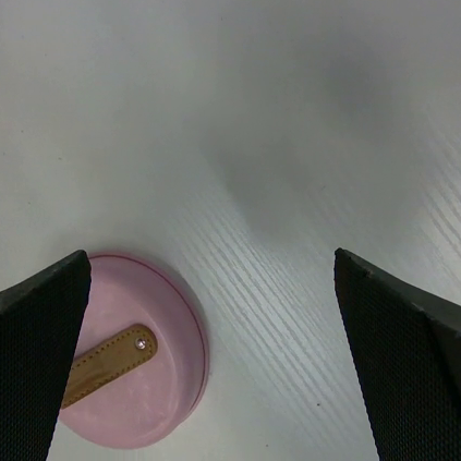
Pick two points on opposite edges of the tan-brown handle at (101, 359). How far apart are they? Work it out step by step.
Physical span ~ 1.9 cm
Edges: (94, 347), (112, 379)
Span in pixels = sqrt((112 - 94)**2 + (379 - 347)**2) = 37 px
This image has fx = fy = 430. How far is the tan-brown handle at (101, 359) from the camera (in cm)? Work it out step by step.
Distance = focal length * physical span / span in pixels = 430 * 1.9 / 37 = 22.1 cm
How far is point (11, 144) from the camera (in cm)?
25.6
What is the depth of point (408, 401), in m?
0.093
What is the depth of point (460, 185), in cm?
17.7
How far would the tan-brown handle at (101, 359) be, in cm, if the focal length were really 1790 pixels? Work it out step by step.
Distance = focal length * physical span / span in pixels = 1790 * 1.9 / 37 = 91.9 cm
